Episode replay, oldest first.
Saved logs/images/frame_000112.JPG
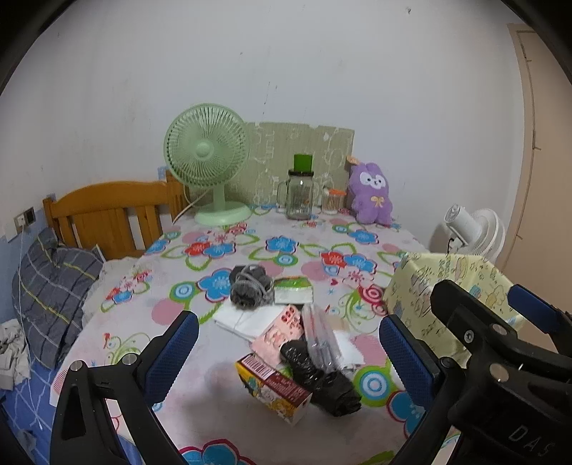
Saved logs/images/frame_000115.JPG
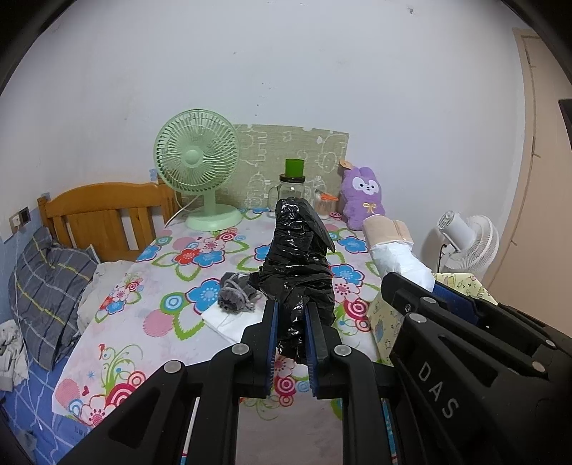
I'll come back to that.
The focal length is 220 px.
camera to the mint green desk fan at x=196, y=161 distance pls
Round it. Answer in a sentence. The z-distance from the camera to the mint green desk fan at x=196, y=161 is 0.44 m.
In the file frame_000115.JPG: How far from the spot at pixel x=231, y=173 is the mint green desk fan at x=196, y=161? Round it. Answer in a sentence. The vector from the mint green desk fan at x=196, y=161 to the spot at pixel x=231, y=173 has a length of 0.09 m.
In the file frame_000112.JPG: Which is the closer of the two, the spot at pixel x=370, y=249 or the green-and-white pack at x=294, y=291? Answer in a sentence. The nearer to the camera, of the spot at pixel x=370, y=249 and the green-and-white pack at x=294, y=291, is the green-and-white pack at x=294, y=291.
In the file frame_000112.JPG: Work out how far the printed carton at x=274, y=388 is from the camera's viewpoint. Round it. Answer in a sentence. The printed carton at x=274, y=388 sits 0.16 m from the camera.
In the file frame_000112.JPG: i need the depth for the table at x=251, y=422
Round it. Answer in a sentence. Looking through the camera, the table at x=251, y=422 is about 0.17 m away.
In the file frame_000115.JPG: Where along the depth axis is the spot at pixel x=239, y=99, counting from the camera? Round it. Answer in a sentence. The spot at pixel x=239, y=99 is at a depth of 0.56 m.
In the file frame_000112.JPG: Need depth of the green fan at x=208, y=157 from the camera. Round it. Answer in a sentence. Measured from the camera, the green fan at x=208, y=157 is 0.45 m away.
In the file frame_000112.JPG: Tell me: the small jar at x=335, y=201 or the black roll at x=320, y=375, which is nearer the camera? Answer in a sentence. Out of the small jar at x=335, y=201 and the black roll at x=320, y=375, closest to the camera is the black roll.
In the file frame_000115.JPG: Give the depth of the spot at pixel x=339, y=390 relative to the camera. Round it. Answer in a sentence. The range from the camera to the spot at pixel x=339, y=390 is 0.06 m.
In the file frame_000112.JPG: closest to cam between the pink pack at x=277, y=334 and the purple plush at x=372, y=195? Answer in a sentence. Of the pink pack at x=277, y=334 and the purple plush at x=372, y=195, the camera is closer to the pink pack.
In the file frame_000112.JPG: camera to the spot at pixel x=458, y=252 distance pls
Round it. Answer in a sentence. The picture puts the spot at pixel x=458, y=252 at a depth of 0.69 m.
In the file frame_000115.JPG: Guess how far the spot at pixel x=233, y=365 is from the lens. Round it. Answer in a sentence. The spot at pixel x=233, y=365 has a depth from the camera of 0.07 m.
